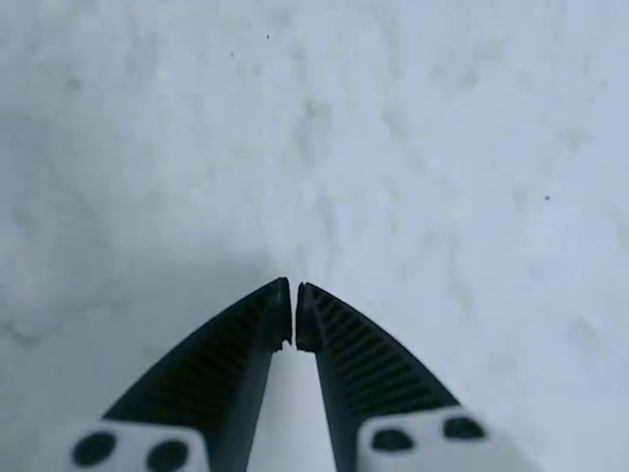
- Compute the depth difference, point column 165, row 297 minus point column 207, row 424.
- About 6.6 cm further away.
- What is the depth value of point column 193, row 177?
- The camera is 15.3 cm from point column 193, row 177.
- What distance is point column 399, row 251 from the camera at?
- Roughly 15.3 cm.
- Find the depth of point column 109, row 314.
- Maybe 14.5 cm.
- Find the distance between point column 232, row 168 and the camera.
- Point column 232, row 168 sits about 15.4 cm away.
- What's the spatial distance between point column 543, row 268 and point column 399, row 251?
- About 4.9 cm, straight-line.
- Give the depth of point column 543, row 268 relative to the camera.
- 15.3 cm.
